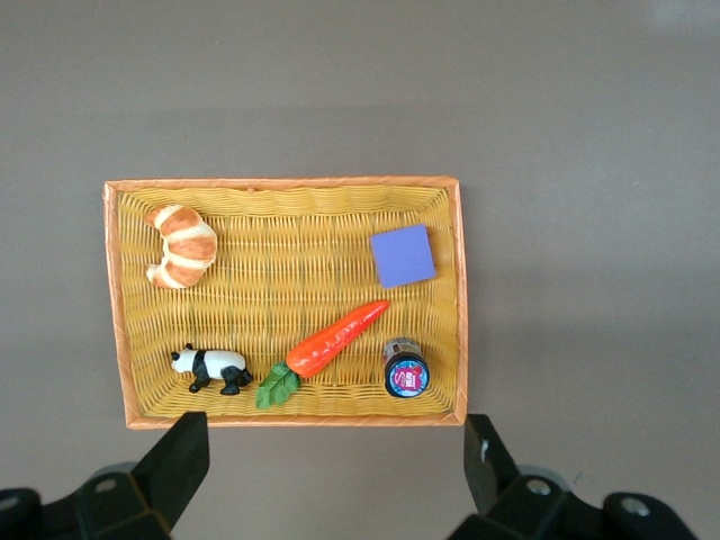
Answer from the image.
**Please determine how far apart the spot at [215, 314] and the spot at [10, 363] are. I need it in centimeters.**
roughly 27.5 cm

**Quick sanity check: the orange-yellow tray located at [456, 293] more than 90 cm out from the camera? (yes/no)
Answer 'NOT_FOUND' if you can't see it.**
no

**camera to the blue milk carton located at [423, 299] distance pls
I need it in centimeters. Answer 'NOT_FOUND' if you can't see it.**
NOT_FOUND

